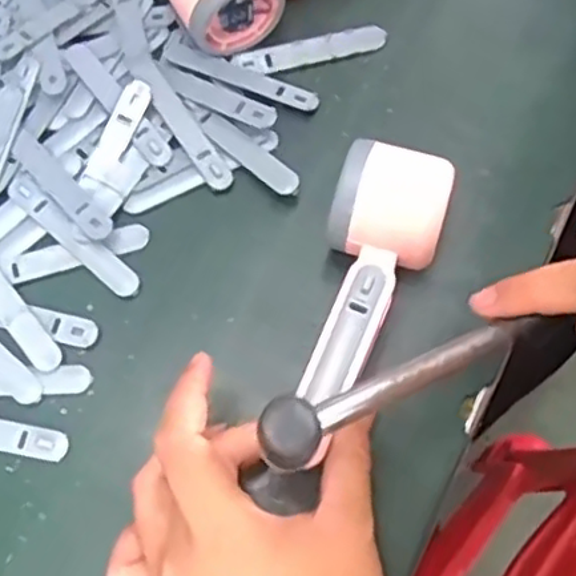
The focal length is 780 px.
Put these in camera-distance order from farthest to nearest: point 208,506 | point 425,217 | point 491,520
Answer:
point 491,520, point 425,217, point 208,506

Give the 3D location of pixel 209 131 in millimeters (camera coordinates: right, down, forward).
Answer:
(-45, -90, 442)

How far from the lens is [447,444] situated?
0.391 meters

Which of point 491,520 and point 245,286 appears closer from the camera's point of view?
point 245,286

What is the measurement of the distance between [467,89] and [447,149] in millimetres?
48

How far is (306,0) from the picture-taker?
0.468 m

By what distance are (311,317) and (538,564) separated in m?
0.353

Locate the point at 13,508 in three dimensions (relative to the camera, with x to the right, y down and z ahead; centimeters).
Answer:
(-13.4, 10.8, 39.0)

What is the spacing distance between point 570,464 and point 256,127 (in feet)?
1.741

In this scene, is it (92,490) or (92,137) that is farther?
(92,137)

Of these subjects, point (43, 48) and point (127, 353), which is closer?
point (127, 353)

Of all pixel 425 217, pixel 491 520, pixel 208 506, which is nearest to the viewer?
pixel 208 506

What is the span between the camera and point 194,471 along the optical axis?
315 millimetres

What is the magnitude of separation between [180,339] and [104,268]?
0.057 meters

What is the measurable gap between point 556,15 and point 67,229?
324 mm

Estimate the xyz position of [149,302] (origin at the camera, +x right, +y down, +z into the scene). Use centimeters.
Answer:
(-7.4, 0.8, 42.0)

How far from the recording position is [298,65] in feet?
1.504

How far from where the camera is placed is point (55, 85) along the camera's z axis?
450 mm

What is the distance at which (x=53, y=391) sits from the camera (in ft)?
1.323

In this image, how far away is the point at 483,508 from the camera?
2.972ft

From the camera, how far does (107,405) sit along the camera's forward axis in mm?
405

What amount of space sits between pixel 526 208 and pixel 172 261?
0.197 metres

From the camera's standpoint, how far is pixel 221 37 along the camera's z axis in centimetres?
45.1
